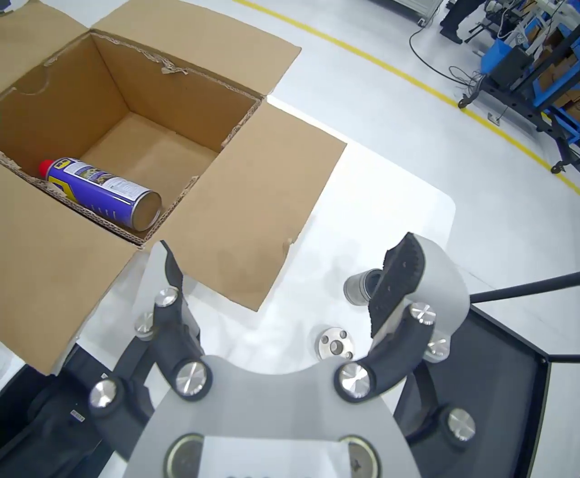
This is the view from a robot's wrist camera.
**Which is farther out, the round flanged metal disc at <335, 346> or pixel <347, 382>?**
the round flanged metal disc at <335, 346>

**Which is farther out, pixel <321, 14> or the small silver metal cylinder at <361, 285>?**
pixel <321, 14>

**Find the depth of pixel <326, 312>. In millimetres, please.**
about 352 millimetres

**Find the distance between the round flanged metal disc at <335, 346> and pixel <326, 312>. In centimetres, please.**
about 5.1 centimetres

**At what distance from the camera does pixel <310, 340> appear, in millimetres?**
about 335 millimetres

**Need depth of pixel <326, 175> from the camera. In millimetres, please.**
about 251 millimetres

